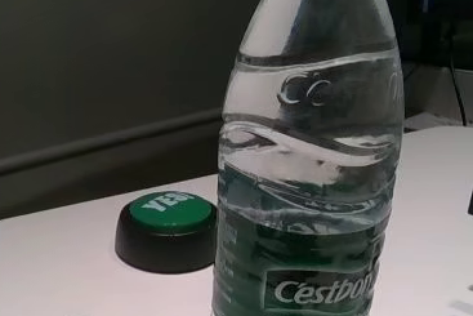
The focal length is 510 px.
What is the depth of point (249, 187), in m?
0.177
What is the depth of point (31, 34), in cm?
89.9
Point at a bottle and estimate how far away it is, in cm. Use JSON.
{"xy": [313, 108], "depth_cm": 15.9}
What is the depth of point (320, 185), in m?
0.165
